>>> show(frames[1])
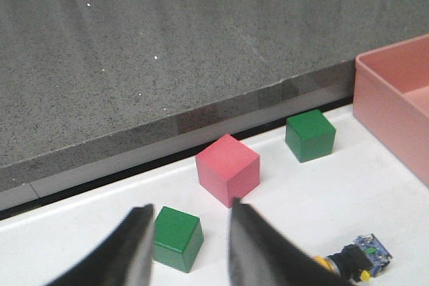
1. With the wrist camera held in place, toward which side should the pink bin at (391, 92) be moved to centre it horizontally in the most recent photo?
left
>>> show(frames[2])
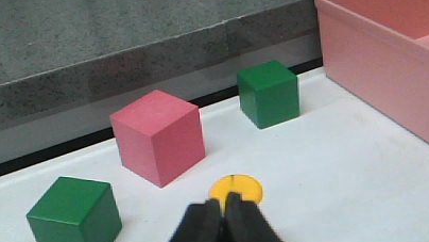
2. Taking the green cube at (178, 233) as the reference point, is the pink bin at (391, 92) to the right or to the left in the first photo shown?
right
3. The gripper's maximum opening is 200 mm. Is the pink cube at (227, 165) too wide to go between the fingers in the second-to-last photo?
no
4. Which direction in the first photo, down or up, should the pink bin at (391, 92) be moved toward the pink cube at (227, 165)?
down
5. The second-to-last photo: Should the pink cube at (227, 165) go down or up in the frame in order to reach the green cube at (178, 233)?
down
